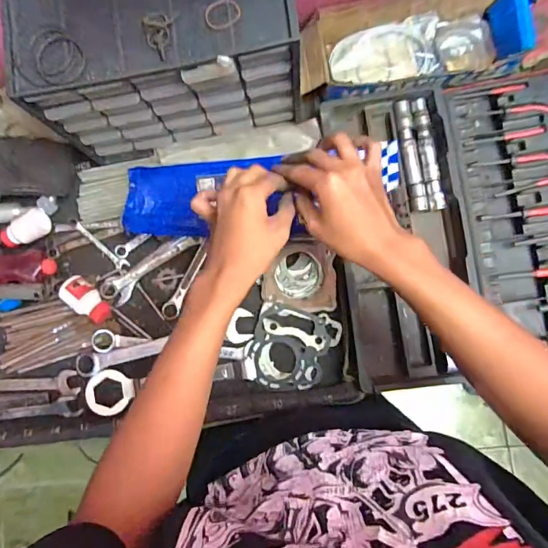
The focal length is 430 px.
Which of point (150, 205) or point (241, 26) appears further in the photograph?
point (150, 205)

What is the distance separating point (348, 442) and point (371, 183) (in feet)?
0.78

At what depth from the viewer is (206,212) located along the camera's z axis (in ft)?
1.45

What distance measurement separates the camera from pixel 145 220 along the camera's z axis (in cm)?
58.3

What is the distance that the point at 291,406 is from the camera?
0.55 m

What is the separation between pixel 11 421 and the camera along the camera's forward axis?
0.58 m

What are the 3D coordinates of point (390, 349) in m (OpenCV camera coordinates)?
(0.153, 0.100, 0.575)

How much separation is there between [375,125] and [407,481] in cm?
45.4

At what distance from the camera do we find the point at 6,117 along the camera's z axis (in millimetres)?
587

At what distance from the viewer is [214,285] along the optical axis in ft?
1.30

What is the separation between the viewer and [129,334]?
59.8 cm

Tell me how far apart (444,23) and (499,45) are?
0.08m

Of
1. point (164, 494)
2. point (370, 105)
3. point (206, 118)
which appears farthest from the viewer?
point (370, 105)

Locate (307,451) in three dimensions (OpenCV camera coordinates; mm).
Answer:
(27, 152, 367)

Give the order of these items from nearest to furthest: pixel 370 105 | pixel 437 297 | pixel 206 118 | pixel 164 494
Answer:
pixel 164 494
pixel 437 297
pixel 206 118
pixel 370 105

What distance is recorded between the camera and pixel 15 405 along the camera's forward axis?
0.59 m

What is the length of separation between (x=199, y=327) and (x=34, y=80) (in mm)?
304

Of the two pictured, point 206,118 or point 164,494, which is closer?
point 164,494

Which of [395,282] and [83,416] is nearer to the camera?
[395,282]

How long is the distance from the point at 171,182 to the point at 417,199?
33.3 centimetres

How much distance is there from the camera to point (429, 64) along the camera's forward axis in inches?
23.27

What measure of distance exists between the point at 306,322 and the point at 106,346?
0.28 m

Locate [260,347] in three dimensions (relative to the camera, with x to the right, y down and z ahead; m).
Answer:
(-0.019, 0.100, 0.578)
